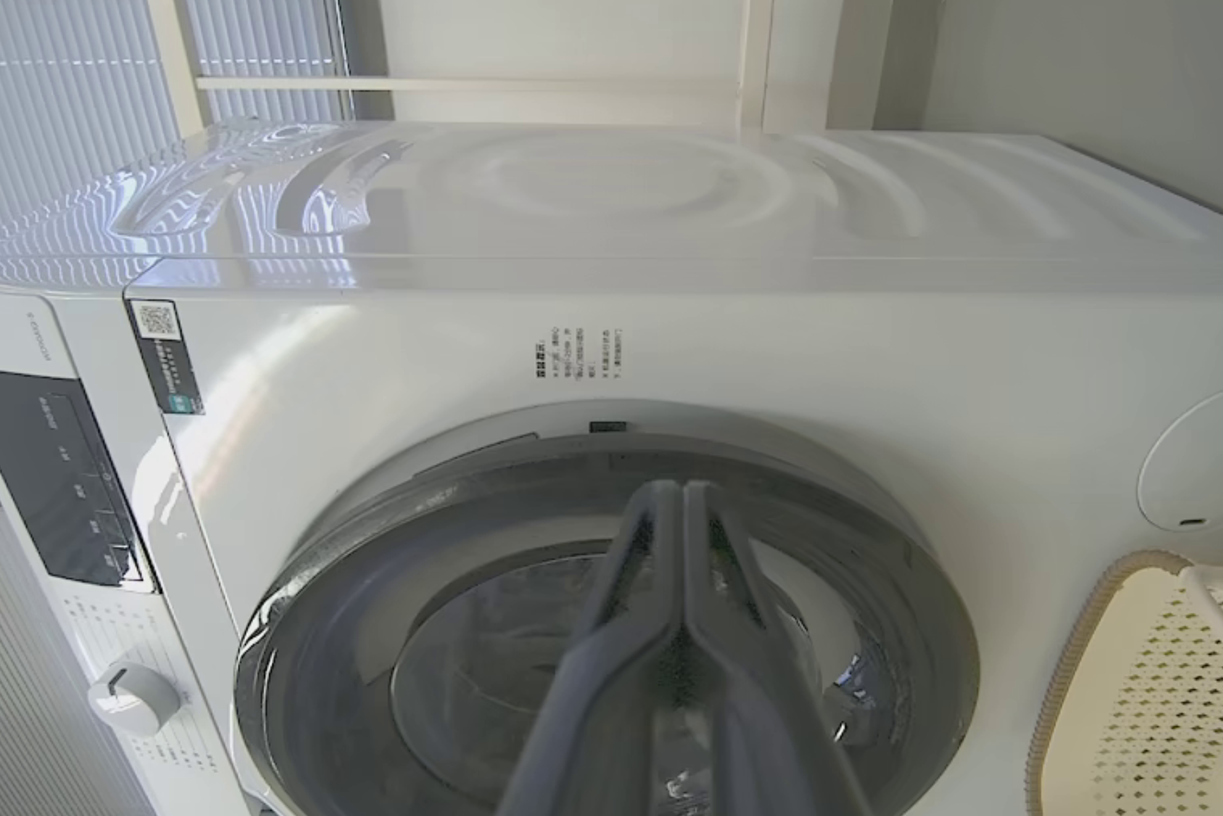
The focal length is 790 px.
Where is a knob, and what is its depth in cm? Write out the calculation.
Pixel: (132, 694)
Edge pixels: (104, 672), (162, 725)
Size in pixels = √((162 - 104)² + (725 - 672)²) = 79 px
Physical size ≈ 5.1 cm
Depth = focal length · physical size / size in pixels = 790 · 5.1 / 79 = 51.0 cm
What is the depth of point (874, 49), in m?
1.023
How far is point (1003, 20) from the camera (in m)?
0.864
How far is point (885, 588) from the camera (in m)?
0.422
